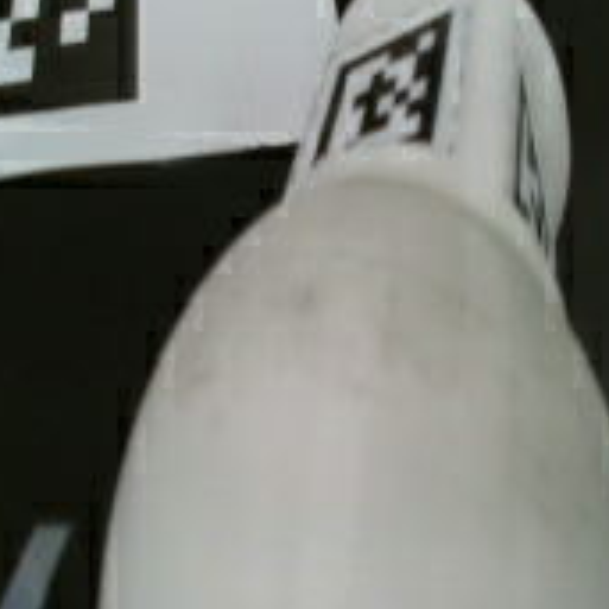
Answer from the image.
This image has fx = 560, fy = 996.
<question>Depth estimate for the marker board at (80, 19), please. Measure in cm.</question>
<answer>14.3 cm.</answer>
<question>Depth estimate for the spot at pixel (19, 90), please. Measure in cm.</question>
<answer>13.5 cm.</answer>
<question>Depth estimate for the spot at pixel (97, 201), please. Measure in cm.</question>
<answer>12.6 cm.</answer>
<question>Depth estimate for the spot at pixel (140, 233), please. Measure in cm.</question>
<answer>12.4 cm.</answer>
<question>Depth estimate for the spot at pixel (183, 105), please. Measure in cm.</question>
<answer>13.6 cm.</answer>
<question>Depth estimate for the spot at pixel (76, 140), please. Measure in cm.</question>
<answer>13.1 cm.</answer>
